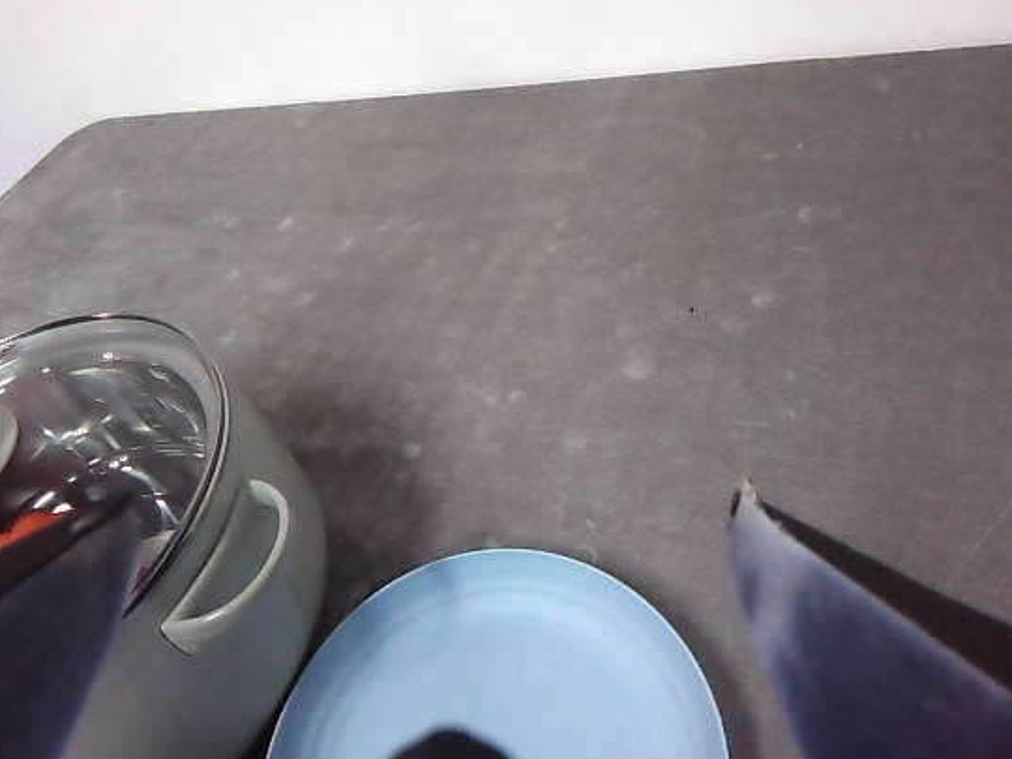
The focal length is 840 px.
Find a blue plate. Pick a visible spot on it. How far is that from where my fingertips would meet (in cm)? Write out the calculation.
Where the fingertips would meet: pixel (435, 512), depth ~ 13.4 cm
Blue plate: pixel (527, 651), depth ~ 40.8 cm
Forward = object depth - fingertip depth = 40.8 - 13.4 = 27.4 cm
Right of the fingertips ~ 4.4 cm
Down from the fingertips ~ 11.9 cm
Distance = sqrt(forward**2 + right**2 + down**2) = sqrt(27.4**2 + 4.4**2 + 11.9**2) = 30.2 cm
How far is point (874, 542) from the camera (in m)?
0.395
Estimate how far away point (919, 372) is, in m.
0.449
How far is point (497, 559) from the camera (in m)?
0.423
